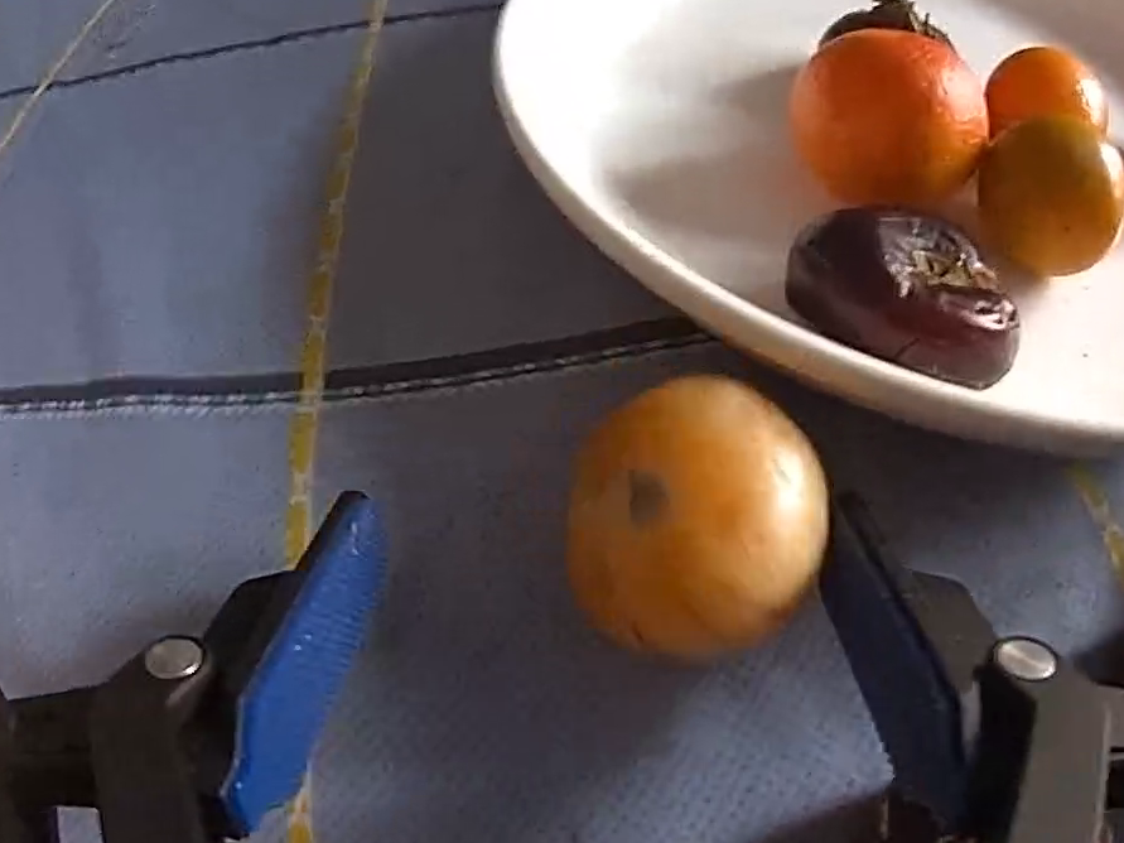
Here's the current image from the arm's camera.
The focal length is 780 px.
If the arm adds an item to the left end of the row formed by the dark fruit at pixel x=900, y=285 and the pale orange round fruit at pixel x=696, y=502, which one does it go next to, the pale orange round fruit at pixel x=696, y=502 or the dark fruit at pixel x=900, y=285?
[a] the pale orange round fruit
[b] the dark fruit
[a]
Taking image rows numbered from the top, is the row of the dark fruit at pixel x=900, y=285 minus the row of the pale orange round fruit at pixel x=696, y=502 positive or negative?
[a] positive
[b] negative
[b]
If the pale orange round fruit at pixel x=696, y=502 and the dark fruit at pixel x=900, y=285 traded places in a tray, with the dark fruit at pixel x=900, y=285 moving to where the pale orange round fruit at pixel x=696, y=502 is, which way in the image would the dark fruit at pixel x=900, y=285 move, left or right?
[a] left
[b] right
[a]
